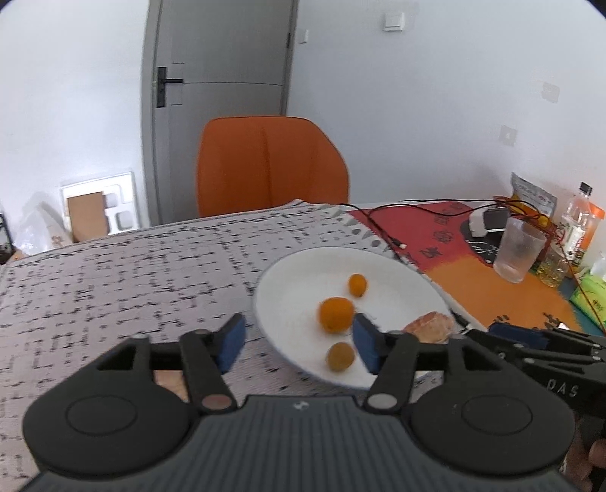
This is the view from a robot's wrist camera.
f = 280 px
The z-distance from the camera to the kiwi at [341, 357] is 0.230m.
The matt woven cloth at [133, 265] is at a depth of 0.340m.
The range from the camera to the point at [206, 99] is 1.360m.
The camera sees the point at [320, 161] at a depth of 0.821m.
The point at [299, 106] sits 1.503m from the camera.
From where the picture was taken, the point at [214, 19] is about 1.110m away.
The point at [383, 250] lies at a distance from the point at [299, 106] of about 1.377m.
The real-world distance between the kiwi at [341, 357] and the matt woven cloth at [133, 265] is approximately 0.296m.
